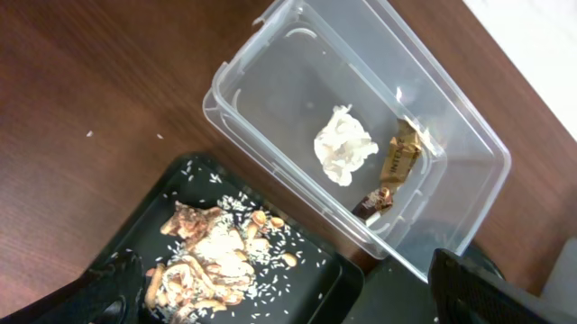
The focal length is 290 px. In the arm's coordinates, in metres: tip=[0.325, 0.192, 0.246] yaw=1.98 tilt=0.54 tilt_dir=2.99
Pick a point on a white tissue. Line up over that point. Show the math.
White tissue: at (343, 144)
Going straight down, the gripper lands at: (219, 190)
Error right in the picture ≈ 0.139 m
Error up in the picture ≈ 0.055 m
Picture right, in the arm's axes = (cos(yaw), sin(yaw)) = (cos(1.98), sin(1.98)) = (-0.398, 0.917)
Picture up, in the arm's axes = (-sin(yaw), cos(yaw)) = (-0.917, -0.398)
Move = error right * picture right + error up * picture up = 0.139 * (-0.398, 0.917) + 0.055 * (-0.917, -0.398) = (-0.106, 0.106) m
New position = tip + move = (0.325, 0.192) + (-0.106, 0.106) = (0.219, 0.298) m
Distance to move = sqrt((-0.106)^2 + 0.106^2) = 0.150 m
Lined up to begin with (within 0.02 m)? 0.150 >= 0.02, so no
